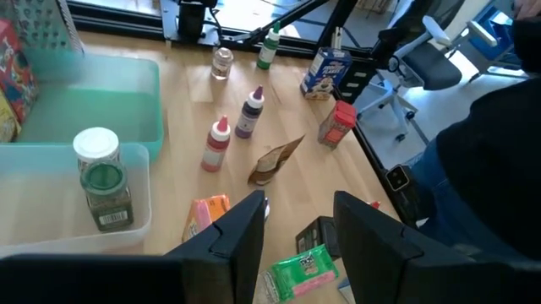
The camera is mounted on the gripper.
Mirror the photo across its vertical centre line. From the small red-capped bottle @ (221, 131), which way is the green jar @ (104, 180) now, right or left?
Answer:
right
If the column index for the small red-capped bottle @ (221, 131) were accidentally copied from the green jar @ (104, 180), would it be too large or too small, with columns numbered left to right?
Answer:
too small
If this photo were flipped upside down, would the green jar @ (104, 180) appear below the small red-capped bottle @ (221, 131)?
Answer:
no
